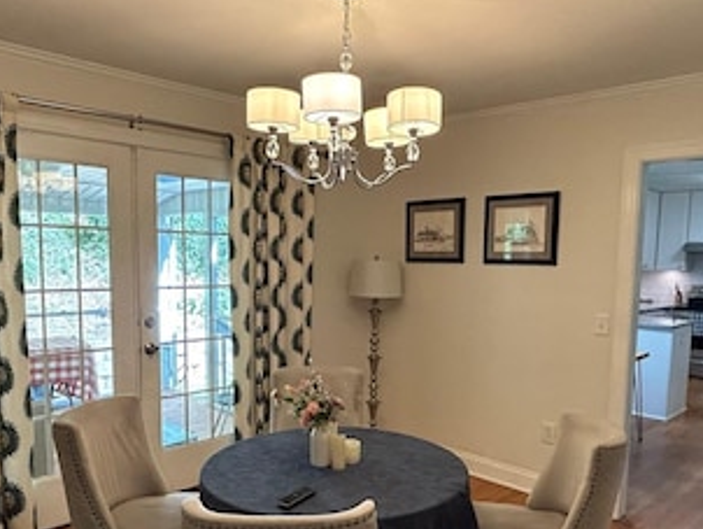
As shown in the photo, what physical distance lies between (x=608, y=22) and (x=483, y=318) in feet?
6.89

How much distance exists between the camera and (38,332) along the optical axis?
3.27 metres

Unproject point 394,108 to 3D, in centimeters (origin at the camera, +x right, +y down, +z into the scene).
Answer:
(15, -53, 221)

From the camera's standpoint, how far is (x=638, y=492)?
12.4 feet

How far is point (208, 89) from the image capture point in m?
3.86

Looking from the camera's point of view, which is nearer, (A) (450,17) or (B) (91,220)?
(A) (450,17)

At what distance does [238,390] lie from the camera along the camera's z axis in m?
3.96

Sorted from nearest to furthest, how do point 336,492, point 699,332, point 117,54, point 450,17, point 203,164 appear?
point 336,492 → point 450,17 → point 117,54 → point 203,164 → point 699,332

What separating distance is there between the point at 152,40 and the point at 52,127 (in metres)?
0.76

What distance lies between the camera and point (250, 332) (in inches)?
156

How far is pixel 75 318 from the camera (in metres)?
3.38

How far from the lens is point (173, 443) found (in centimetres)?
379

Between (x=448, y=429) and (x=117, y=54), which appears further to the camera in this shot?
(x=448, y=429)

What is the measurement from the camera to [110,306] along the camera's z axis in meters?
3.51

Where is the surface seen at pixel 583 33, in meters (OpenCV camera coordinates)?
(0.98, -0.95, 2.70)

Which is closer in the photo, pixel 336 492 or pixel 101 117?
pixel 336 492

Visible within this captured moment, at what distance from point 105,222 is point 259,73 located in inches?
45.9

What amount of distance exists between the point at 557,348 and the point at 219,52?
2.53m

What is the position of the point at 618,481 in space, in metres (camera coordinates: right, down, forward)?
(0.92, 0.75, 2.05)

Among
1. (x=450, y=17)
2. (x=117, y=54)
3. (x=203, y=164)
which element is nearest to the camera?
(x=450, y=17)

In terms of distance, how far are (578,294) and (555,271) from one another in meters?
0.21

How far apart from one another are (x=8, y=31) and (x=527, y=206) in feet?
9.53

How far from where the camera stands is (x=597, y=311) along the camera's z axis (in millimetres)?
3600
